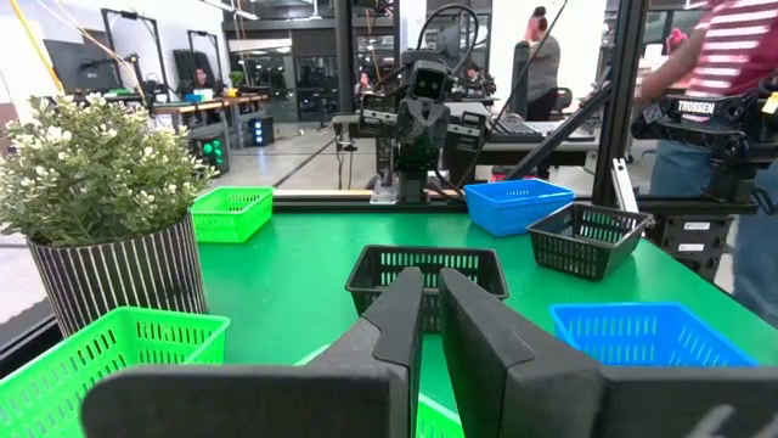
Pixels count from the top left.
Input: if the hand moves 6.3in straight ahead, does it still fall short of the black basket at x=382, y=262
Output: Yes.
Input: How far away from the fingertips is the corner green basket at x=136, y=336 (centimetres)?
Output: 33.4cm.
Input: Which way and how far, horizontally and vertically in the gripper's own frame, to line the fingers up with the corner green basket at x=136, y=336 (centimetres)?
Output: 23.2cm to the left and 15.2cm down.
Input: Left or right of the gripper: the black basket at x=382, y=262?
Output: Left.
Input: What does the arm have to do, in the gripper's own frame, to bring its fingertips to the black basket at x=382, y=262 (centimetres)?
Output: 2.3cm to the left, 15.0cm down and 33.2cm forward.
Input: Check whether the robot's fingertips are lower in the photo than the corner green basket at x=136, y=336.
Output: No.
